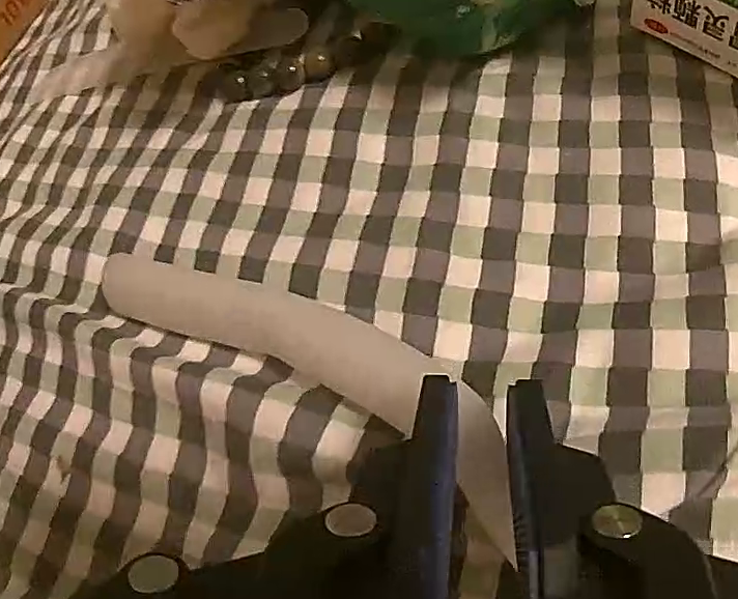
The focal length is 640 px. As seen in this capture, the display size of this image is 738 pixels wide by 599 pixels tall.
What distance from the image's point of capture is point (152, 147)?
0.23m

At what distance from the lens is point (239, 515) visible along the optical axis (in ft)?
0.50

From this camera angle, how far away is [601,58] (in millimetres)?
182

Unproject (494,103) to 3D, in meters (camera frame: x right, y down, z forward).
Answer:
(0.038, -0.061, 0.188)

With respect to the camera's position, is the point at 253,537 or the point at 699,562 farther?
the point at 253,537

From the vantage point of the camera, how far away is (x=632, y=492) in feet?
0.39

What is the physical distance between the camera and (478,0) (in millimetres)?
166

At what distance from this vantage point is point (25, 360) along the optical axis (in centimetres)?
19.6

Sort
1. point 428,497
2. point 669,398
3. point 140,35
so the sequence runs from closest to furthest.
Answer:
point 428,497 < point 669,398 < point 140,35

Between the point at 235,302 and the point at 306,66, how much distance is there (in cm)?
9.4

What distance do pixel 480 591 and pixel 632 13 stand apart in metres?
0.17

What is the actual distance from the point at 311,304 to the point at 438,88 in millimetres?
85

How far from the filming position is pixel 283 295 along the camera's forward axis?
6.60 inches

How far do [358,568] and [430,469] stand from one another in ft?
0.07

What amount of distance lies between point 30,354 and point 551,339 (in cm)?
16.7

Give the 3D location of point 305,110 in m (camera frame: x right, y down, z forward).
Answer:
(-0.023, -0.064, 0.212)

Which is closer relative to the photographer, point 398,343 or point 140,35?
point 398,343

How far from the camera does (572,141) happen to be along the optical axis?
17.3 cm

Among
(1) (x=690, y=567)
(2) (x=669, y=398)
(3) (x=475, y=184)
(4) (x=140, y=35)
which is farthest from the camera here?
(4) (x=140, y=35)

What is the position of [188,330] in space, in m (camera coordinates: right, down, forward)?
(-0.052, 0.009, 0.179)

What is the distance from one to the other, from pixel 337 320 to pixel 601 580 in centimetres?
9.9

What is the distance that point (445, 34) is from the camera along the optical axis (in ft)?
0.61

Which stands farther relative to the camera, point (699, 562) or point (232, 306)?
point (232, 306)
